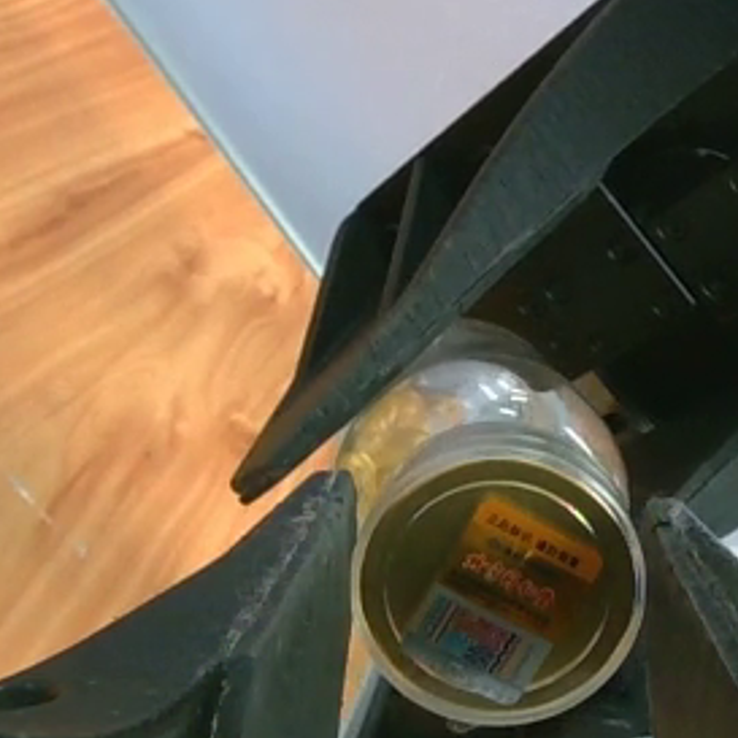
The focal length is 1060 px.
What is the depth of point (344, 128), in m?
0.716
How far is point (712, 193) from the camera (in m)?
0.201
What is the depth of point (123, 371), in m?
0.473
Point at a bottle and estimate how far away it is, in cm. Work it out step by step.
Pixel: (498, 569)
Endpoints: (357, 536), (628, 510)
Apparent size = √((628 − 357)² + (536 − 510)²) = 272 px
Actual size ≈ 3.5 cm
Distance = focal length × actual size / apparent size = 1060 × 3.5 / 272 = 13.6 cm
